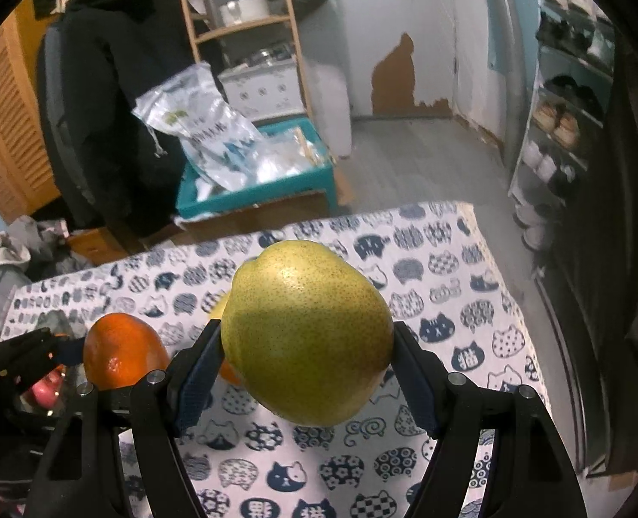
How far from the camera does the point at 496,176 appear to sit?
3.343 ft

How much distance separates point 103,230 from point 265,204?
72.5 centimetres

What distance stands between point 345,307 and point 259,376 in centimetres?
3.9

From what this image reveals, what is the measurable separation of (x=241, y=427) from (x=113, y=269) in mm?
363

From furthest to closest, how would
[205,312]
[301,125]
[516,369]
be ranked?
[301,125] > [205,312] > [516,369]

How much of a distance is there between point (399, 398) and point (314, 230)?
0.784 feet

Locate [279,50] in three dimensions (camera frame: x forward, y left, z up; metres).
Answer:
(0.628, 0.114, 0.647)

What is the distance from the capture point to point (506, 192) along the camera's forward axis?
94.3cm

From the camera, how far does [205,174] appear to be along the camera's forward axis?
56.4cm

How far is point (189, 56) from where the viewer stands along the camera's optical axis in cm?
51.7

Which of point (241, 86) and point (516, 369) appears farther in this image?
point (241, 86)

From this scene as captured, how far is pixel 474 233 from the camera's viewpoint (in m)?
0.319

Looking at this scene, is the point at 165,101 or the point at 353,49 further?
the point at 353,49

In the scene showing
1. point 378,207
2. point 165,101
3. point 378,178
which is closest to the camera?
point 165,101

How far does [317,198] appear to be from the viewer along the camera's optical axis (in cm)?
56.6

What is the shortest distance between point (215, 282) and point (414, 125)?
1.538 metres

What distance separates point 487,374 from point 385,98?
160.9 centimetres

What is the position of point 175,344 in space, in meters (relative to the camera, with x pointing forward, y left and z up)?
(0.298, 0.186, -0.113)

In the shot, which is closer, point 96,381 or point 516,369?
point 96,381

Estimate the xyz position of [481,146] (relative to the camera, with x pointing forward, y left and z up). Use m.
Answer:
(1.194, -0.927, 0.625)

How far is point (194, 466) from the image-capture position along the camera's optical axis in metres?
0.194

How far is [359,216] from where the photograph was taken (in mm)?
371

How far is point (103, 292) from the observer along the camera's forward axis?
0.353 meters
